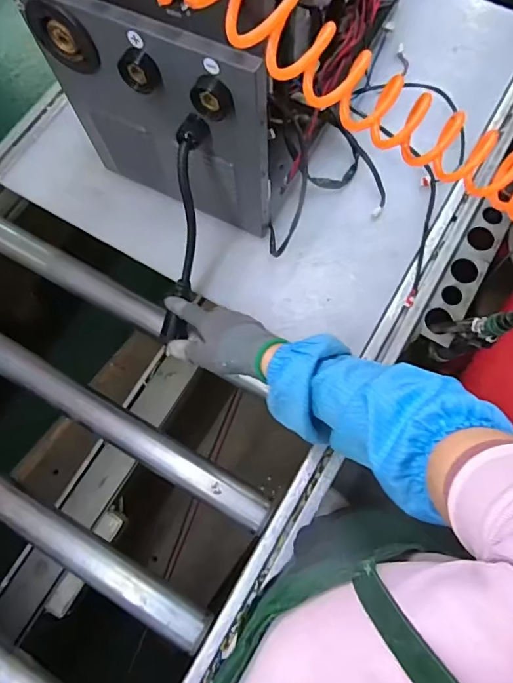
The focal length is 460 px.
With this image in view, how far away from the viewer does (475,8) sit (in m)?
0.778

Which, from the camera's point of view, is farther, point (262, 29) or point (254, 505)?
point (254, 505)

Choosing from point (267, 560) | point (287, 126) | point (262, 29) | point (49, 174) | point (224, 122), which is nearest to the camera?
point (262, 29)

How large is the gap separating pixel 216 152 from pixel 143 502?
0.760 m

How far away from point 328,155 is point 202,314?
1.028ft

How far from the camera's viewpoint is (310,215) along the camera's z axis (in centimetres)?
66.6

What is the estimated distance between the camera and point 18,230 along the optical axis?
72.2 centimetres

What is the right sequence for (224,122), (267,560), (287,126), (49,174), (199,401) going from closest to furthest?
(224,122)
(267,560)
(287,126)
(49,174)
(199,401)

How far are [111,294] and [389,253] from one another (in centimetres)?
40.1

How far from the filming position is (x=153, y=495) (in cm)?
100.7

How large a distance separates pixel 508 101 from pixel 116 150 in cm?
60.4

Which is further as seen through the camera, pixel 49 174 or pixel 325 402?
pixel 49 174

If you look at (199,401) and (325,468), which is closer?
(325,468)

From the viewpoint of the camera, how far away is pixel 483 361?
0.831 meters

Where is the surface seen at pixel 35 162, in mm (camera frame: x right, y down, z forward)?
(-354, -288, 740)

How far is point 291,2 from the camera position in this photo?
34.8cm

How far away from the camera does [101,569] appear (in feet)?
1.796

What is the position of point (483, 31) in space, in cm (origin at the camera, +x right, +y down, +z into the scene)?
(37.9, -51.8, 77.0)

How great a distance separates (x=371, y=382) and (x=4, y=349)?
50.6cm

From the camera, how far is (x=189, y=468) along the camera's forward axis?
0.586m

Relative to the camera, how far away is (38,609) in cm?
73.6

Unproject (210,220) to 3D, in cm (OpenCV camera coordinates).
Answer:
(-6.4, -16.9, 64.6)

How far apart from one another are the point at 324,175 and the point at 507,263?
0.611m
